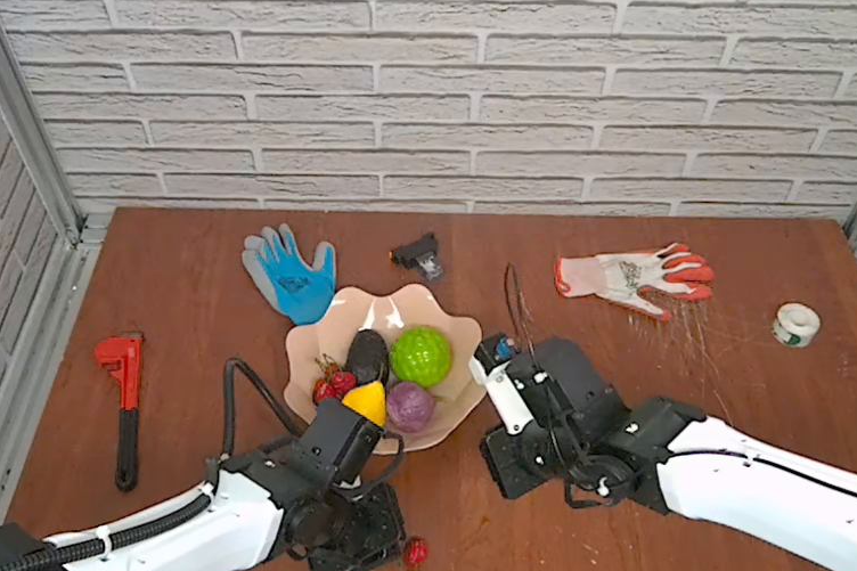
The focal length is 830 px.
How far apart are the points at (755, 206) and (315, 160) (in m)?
0.679
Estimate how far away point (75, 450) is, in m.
0.995
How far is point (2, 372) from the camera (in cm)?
109.6
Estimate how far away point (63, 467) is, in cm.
97.4
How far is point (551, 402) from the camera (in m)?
0.686
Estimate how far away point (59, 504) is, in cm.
94.8
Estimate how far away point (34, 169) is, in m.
1.153
